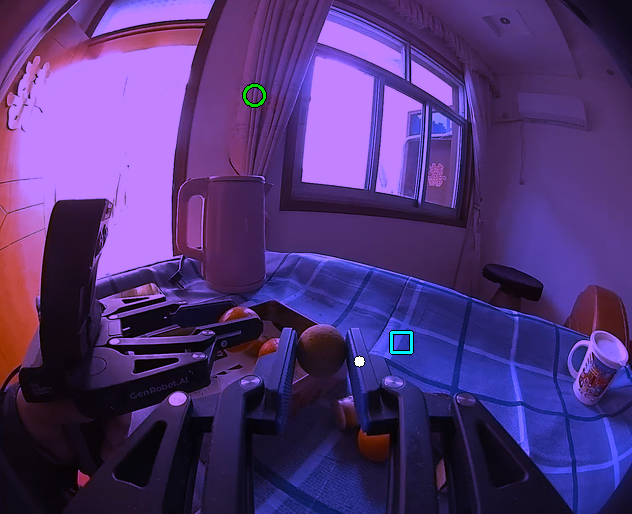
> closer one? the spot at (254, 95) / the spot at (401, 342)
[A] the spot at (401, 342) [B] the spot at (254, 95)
A
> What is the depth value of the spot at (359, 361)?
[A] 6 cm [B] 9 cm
B
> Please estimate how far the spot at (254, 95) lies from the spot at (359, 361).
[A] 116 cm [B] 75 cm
A
